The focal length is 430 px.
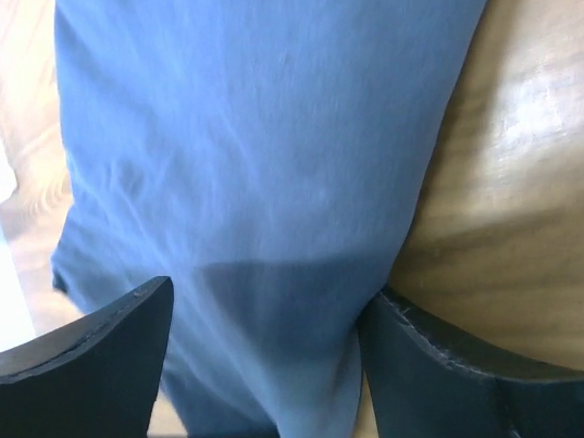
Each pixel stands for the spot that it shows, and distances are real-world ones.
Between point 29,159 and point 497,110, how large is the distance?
40.5 cm

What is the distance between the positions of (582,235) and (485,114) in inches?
1.44

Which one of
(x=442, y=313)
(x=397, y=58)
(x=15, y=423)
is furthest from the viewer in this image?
(x=442, y=313)

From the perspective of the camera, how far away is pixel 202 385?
22.2cm

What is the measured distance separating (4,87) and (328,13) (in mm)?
401

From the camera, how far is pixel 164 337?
135 millimetres

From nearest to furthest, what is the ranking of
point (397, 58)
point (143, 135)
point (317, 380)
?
point (397, 58)
point (317, 380)
point (143, 135)

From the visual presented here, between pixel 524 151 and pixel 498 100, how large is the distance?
0.55 inches

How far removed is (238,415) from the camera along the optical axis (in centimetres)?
20.7

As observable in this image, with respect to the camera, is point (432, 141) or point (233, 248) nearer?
point (432, 141)

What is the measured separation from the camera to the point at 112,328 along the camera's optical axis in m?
0.095

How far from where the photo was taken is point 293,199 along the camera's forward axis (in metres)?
0.135

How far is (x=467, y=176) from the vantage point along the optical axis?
0.116m

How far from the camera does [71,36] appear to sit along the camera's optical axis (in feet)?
0.682

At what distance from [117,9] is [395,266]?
14.9cm

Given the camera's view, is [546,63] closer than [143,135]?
Yes

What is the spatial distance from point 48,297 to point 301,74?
44.0cm

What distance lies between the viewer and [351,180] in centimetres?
12.1

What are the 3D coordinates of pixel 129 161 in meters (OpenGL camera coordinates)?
(-0.076, 0.027, -0.201)

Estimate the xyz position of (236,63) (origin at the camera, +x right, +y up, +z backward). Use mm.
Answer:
(-18, 49, -136)

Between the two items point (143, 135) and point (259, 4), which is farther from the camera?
point (143, 135)

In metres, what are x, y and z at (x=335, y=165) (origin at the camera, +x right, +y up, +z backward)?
(0.012, 0.015, -0.122)

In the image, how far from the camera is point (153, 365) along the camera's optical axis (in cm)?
12.3
